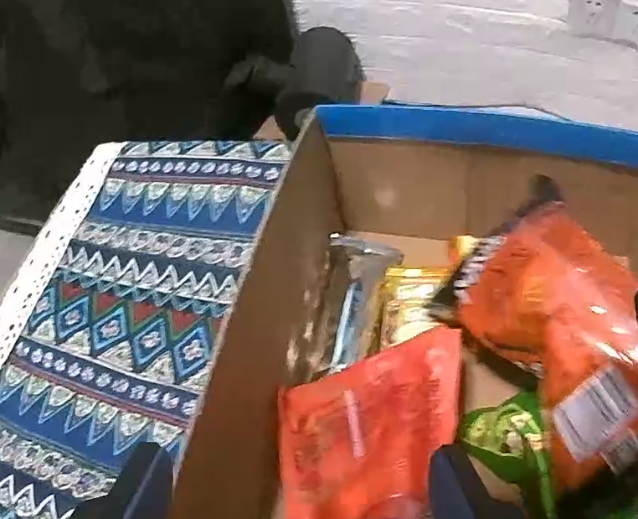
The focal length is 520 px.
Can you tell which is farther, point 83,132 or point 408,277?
point 83,132

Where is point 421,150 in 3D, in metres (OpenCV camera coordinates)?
(0.064, -0.068, 0.311)

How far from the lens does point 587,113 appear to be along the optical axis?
0.86 metres

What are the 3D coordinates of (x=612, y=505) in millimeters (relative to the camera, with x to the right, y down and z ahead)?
(119, 93, 163)

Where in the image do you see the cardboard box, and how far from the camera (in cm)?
(215, 423), 20.2 cm

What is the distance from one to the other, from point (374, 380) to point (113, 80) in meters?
0.49

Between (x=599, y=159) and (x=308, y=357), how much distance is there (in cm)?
21.6

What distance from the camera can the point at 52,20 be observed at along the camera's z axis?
1.495ft

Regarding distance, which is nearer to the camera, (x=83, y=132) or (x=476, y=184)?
(x=476, y=184)

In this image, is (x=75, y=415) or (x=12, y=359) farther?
(x=12, y=359)

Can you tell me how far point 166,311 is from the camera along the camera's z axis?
1.223 ft

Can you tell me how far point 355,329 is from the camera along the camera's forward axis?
300mm

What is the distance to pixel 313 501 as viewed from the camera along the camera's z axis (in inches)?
8.44

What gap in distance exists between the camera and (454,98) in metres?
0.96

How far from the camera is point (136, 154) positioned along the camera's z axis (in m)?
0.47

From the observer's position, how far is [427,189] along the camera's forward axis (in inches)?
13.17

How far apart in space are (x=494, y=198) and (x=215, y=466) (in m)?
0.24

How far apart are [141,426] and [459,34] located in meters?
0.82
